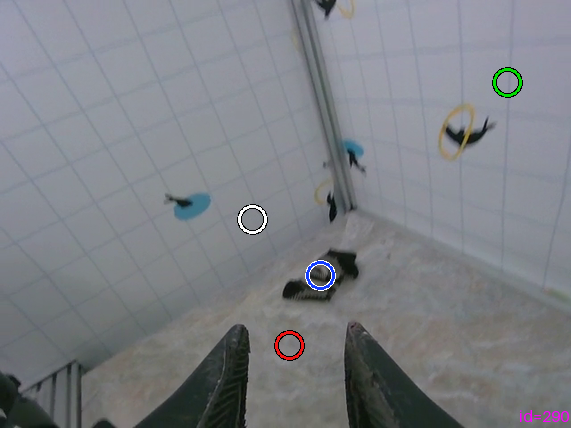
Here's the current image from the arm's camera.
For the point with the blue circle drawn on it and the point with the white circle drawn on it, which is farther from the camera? the point with the white circle drawn on it
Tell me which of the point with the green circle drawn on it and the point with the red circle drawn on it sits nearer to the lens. the point with the green circle drawn on it
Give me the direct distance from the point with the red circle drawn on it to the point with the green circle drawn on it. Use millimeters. 521 millimeters
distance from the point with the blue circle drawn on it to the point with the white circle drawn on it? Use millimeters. 227 millimeters
